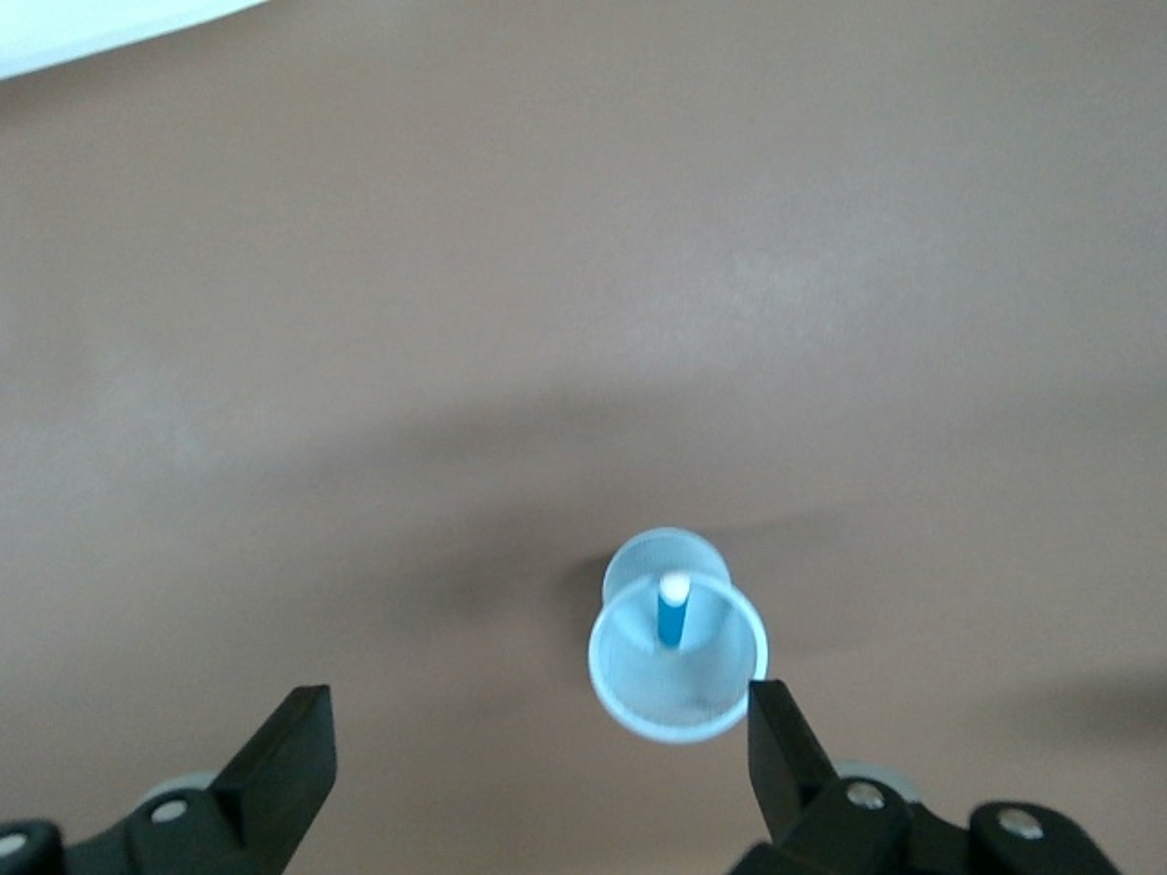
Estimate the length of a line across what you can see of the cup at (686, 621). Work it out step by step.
True size: about 11.3 cm
Endpoints: (658, 740), (706, 541)
Size in the image = sqrt((706 - 658)^2 + (740 - 541)^2) = 205 px
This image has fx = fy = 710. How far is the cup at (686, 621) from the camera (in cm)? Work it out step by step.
Depth = focal length * true size / size in the image = 710 * 11.3 / 205 = 39.1 cm
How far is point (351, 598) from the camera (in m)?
0.468
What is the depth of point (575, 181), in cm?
42.8
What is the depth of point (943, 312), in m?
0.418
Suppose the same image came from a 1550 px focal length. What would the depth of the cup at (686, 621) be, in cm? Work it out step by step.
Depth = focal length * true size / size in the image = 1550 * 11.3 / 205 = 85.4 cm
